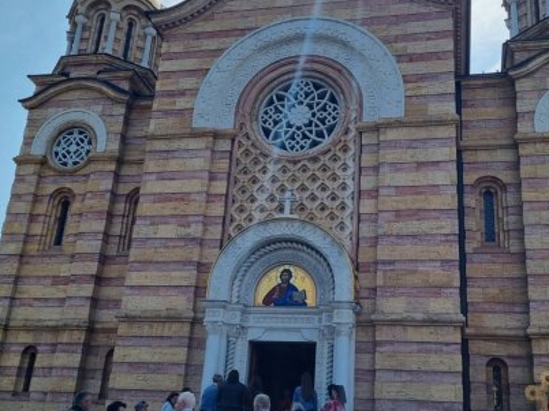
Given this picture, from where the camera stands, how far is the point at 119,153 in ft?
58.0

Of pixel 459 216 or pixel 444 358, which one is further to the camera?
pixel 459 216

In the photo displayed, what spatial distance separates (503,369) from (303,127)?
726cm

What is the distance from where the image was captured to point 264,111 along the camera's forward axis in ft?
53.7

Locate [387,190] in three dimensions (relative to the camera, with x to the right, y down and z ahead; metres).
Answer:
(2.53, -0.34, 14.24)

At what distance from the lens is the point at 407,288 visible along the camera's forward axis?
13354 mm

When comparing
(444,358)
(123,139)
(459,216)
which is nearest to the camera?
(444,358)

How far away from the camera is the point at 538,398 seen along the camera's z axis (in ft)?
41.4

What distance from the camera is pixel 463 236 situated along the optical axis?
586 inches

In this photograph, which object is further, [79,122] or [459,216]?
[79,122]

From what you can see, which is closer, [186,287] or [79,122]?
[186,287]

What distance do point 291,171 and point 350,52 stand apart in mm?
3396

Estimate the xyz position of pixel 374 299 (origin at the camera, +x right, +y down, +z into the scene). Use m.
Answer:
(2.14, 2.00, 13.54)

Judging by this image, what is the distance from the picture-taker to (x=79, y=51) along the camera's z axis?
21.3 m

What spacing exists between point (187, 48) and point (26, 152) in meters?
5.67

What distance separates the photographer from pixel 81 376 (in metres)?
15.9

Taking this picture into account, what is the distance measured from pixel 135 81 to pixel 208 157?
5.47m

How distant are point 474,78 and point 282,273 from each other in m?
7.08

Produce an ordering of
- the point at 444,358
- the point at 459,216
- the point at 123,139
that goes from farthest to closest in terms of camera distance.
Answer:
1. the point at 123,139
2. the point at 459,216
3. the point at 444,358

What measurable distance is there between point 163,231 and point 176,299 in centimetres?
175

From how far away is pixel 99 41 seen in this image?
2141 cm

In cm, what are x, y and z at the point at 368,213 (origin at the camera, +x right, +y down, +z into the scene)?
(211, 18, 1433)

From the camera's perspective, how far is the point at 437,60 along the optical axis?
15.1 metres
